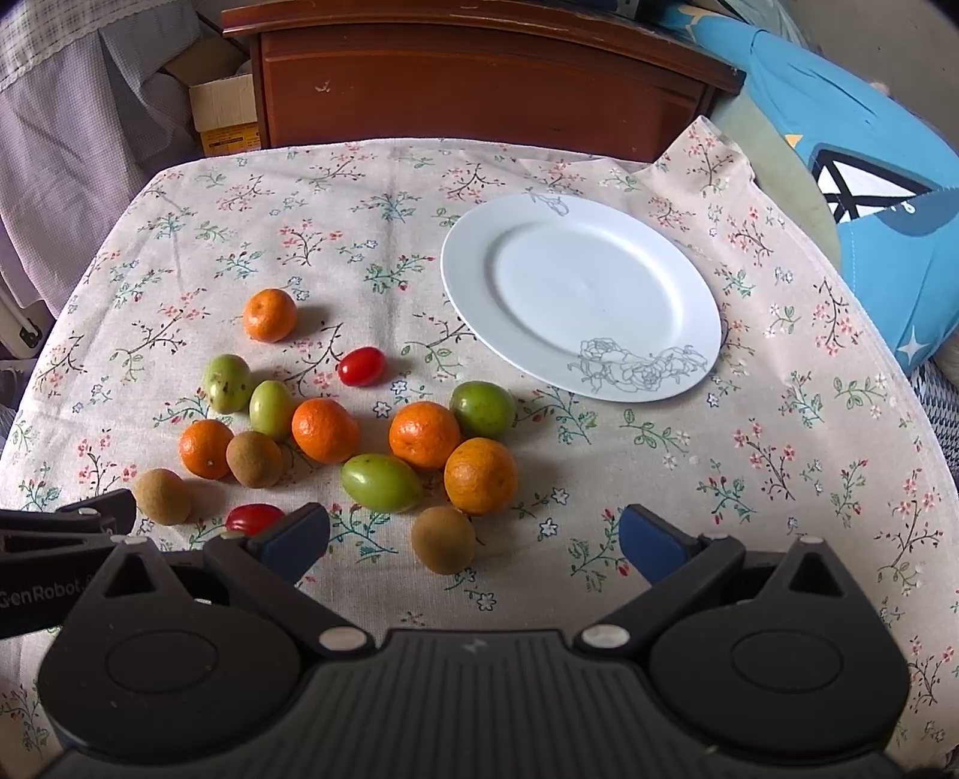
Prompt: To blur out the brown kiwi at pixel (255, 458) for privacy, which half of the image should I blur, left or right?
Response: left

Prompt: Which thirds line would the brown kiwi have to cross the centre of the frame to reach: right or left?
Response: right

